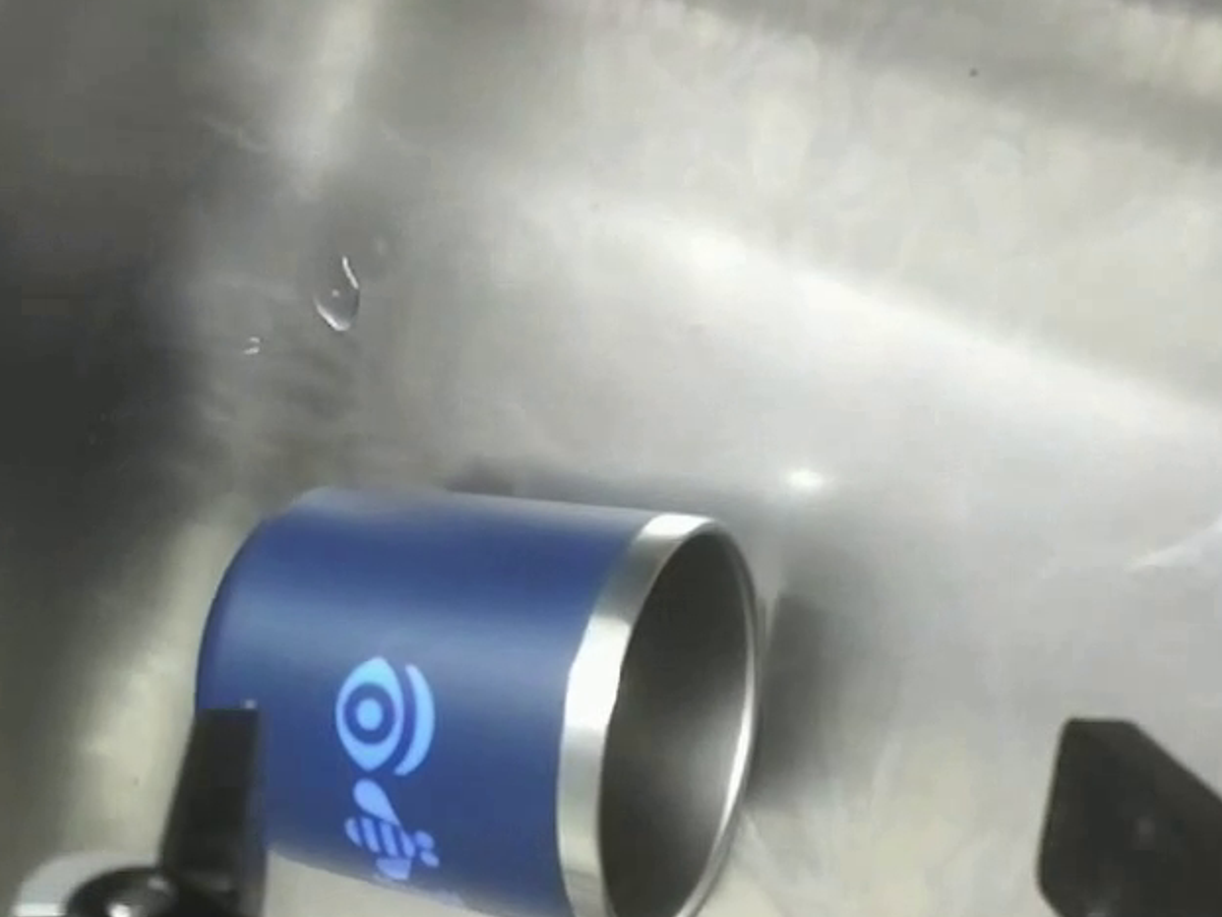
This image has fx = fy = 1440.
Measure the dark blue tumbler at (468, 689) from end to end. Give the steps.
True span ~ 13.0 cm
Edges: (207, 631), (749, 752)
Apparent span = sqrt((749 - 207)**2 + (752 - 631)**2) = 555 px
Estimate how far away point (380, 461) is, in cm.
40.7
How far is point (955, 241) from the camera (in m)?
0.309
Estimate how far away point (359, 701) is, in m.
0.314
